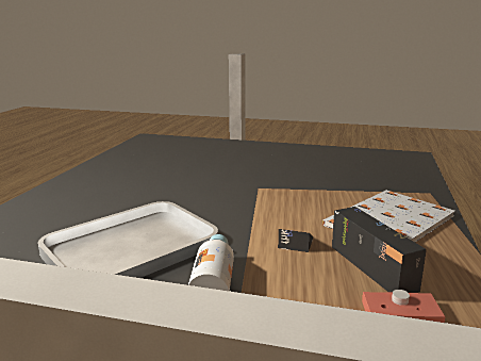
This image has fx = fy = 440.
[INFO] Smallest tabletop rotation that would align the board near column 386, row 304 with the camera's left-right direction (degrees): 3°
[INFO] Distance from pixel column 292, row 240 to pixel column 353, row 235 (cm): 10 centimeters
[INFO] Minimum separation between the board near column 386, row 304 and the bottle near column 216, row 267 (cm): 18 centimeters
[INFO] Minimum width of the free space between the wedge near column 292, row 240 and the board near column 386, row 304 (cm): 14 centimeters
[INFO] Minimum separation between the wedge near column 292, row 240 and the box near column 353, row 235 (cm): 3 centimeters
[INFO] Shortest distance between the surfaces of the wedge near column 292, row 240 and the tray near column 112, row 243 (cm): 10 centimeters
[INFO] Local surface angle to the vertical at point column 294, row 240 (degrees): 0°
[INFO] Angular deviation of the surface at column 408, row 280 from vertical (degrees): 0°
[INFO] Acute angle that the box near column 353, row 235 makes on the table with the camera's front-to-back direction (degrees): 23°
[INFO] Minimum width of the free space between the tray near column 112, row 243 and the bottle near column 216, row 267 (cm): 2 centimeters
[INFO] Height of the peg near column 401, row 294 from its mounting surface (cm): 1 centimeter
